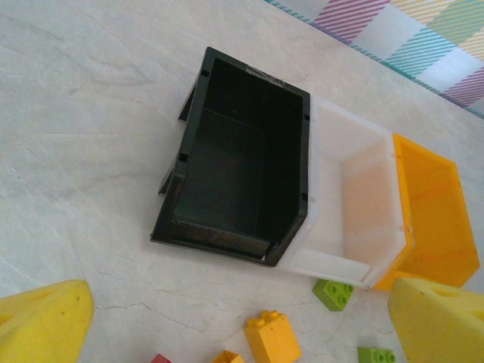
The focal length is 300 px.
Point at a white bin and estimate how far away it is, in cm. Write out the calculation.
Position in the image: (350, 238)
Endpoints: (336, 281), (368, 121)
Apparent size = sqrt((368 - 336)**2 + (281 - 121)**2) = 163 px
True size ~ 18.5 cm
Depth = focal length * true size / apparent size = 300 * 18.5 / 163 = 34.0 cm
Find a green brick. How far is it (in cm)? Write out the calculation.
Position in the image: (333, 294)
Endpoints: (312, 291), (348, 300)
Apparent size = sqrt((348 - 312)**2 + (300 - 291)**2) = 37 px
True size ~ 3.8 cm
Depth = focal length * true size / apparent size = 300 * 3.8 / 37 = 30.8 cm
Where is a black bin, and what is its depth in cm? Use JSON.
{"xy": [234, 184], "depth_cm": 32.8}
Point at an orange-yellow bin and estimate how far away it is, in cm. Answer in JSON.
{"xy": [439, 253], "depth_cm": 37.5}
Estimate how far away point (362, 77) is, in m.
0.521
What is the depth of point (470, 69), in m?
0.596
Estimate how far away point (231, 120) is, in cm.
35.9
